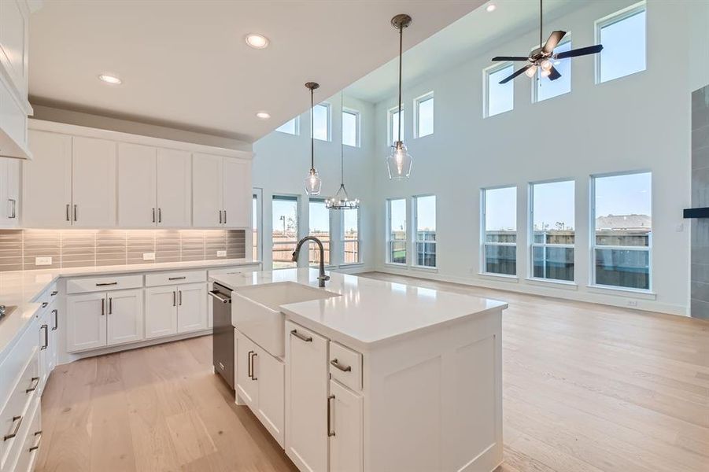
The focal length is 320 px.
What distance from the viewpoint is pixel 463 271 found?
776cm

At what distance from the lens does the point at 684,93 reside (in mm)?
4754

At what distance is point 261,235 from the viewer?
7445mm

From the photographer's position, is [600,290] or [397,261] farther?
[397,261]

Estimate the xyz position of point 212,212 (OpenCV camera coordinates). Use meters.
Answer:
(-1.94, -0.32, 4.45)

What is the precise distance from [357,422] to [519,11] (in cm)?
708

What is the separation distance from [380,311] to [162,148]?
376cm

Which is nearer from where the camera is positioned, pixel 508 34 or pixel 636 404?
pixel 636 404

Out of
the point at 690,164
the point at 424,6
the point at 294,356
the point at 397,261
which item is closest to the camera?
the point at 294,356

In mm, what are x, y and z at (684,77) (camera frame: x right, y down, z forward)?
(4826, -2316, 4734)

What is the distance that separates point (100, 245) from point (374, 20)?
154 inches

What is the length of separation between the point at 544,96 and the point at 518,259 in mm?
3293

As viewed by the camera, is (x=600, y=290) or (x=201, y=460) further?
(x=600, y=290)

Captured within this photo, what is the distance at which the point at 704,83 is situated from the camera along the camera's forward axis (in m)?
4.48

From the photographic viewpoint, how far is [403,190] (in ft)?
30.0

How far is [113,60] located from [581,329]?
19.1ft

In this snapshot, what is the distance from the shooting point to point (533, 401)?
2.50 meters

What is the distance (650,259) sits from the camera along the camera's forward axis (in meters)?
5.15

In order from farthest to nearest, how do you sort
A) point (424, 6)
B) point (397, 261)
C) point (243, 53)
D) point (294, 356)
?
point (397, 261) → point (243, 53) → point (424, 6) → point (294, 356)

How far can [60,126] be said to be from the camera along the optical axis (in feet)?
11.2

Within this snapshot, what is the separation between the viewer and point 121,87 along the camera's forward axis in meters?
3.21

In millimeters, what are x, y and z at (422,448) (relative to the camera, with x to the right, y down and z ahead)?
(297, 925, 1408)

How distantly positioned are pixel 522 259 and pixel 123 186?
6.90 metres
